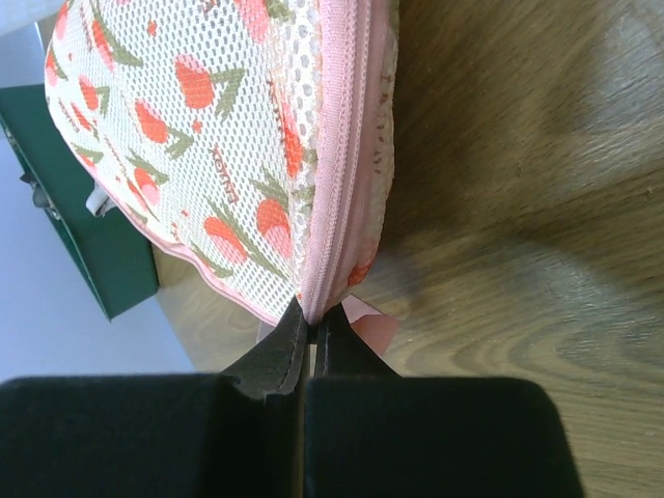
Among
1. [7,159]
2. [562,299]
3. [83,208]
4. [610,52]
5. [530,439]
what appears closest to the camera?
[530,439]

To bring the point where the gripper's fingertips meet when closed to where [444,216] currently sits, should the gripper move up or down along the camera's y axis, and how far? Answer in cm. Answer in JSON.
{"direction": "up", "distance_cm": 3.2}

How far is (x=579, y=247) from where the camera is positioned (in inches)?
4.57

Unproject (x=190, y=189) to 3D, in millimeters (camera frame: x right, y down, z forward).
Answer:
(-72, -31, 203)

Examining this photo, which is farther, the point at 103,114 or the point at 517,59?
the point at 103,114

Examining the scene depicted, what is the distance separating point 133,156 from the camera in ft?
0.773

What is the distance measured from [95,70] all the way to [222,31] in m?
0.116

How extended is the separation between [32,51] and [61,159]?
0.219m

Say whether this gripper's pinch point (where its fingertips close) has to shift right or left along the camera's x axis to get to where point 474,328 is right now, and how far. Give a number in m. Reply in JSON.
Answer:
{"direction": "right", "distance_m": 0.062}

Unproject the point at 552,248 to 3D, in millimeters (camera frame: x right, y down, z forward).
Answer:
(66, -1, 122)

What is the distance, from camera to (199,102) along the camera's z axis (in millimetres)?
171

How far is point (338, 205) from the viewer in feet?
0.336

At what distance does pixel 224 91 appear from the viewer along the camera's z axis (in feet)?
0.519

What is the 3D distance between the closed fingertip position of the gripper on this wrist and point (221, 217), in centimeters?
7.4

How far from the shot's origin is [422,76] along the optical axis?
0.429 ft

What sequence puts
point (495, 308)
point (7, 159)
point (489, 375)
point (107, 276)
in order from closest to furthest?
point (495, 308), point (489, 375), point (107, 276), point (7, 159)

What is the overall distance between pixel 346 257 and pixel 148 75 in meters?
0.145

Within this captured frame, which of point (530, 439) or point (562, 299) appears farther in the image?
point (562, 299)

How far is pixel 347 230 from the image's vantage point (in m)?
0.106

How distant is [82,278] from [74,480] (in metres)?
0.807

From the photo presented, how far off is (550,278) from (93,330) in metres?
0.764

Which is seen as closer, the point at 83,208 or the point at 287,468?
the point at 287,468

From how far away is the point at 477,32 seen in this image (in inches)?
4.42

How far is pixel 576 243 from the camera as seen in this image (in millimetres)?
116

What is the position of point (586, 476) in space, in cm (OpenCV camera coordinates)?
(9.4, 8.4, 15.0)

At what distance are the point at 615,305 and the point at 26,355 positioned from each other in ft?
2.634

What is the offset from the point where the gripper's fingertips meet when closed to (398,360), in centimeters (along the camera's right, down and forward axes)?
(3.9, 3.7, 6.2)
